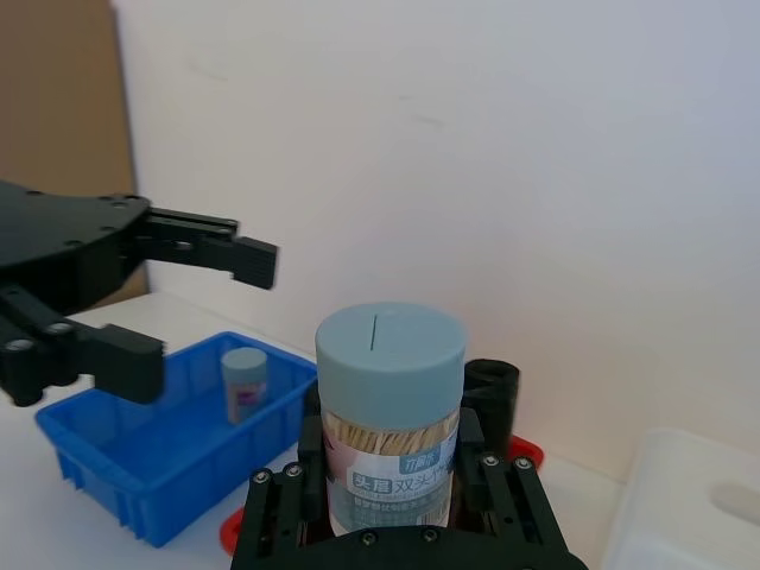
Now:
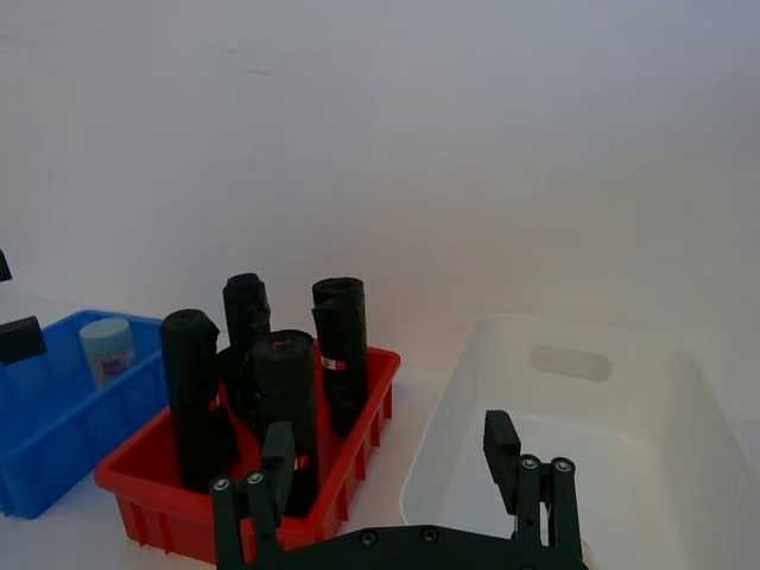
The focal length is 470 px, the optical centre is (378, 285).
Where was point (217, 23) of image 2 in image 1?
[397, 70]
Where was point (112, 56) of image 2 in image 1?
[291, 95]
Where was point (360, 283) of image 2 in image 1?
[516, 372]
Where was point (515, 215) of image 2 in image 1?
[713, 315]
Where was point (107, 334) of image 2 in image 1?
[246, 366]
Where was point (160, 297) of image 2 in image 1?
[295, 325]
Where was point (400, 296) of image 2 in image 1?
[548, 377]
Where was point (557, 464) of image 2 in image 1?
on the gripper
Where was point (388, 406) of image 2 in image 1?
hidden
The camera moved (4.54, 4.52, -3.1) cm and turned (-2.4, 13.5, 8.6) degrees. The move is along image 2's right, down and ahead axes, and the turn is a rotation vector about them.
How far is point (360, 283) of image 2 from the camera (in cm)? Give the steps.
Match in image 1: (516, 372)
Lens distortion: small
With the camera's turn undone = (516, 372) rotated by (2.4, -13.5, -8.6) degrees = (411, 336)
Parallax in y = 336 − 283 = 53 px
Pixels from centre = 336 − 285 = 51 px
Depth = (focal length × move down − pixels from centre × move ahead) / parallax = (470 × 4.52 − 51 × (-3.1)) / 53 = (2124.4 − (-158.1)) / 53 = 2282.5 / 53 = 43.1 cm
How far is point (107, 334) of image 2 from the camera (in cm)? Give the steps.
Match in image 1: (246, 366)
Lens distortion: small
With the camera's turn undone = (246, 366) rotated by (2.4, -13.5, -8.6) degrees = (132, 382)
Parallax in y = 382 − 334 = 48 px
Pixels from centre = 382 − 285 = 97 px
Depth = (focal length × move down − pixels from centre × move ahead) / parallax = (470 × 4.52 − 97 × (-3.1)) / 48 = (2124.4 − (-300.7)) / 48 = 2425.1 / 48 = 50.5 cm
